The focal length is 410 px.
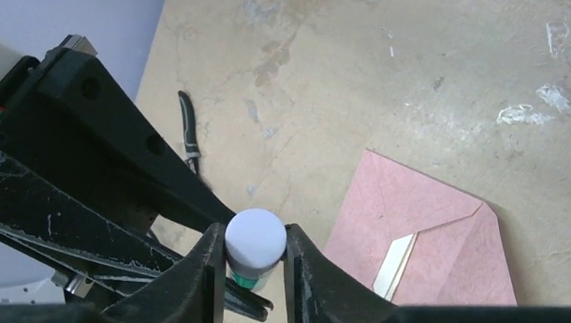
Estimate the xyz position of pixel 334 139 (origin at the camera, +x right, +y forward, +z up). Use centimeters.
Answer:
(4.6, 39.4, 2.1)

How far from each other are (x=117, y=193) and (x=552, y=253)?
267 mm

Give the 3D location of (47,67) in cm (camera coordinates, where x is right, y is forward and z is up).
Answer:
(-8.4, 13.9, 3.3)

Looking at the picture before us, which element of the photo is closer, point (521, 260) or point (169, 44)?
point (521, 260)

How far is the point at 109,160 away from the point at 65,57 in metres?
0.042

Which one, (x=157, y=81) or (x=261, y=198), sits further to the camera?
(x=157, y=81)

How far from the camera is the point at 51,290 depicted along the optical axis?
493 millimetres

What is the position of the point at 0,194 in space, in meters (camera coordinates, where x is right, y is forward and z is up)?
(-0.090, 0.122, -0.010)

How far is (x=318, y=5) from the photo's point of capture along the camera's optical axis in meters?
0.419

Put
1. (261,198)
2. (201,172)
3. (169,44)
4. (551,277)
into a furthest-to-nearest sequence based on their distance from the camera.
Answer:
(169,44) > (201,172) > (261,198) > (551,277)

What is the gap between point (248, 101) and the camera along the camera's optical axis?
0.486 m

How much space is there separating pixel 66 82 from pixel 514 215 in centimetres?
28.2

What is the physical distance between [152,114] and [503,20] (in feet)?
1.668

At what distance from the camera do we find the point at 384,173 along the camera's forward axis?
0.353 metres

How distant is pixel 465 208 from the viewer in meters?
0.303

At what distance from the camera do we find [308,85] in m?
0.422

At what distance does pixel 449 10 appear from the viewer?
0.327 m

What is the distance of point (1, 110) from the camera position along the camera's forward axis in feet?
0.433

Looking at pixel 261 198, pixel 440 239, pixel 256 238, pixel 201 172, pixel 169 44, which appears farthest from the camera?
pixel 169 44

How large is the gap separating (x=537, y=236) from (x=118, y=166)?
26.3 cm

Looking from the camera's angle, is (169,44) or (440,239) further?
(169,44)

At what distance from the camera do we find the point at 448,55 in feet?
1.063

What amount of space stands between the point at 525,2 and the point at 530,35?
2.3 centimetres
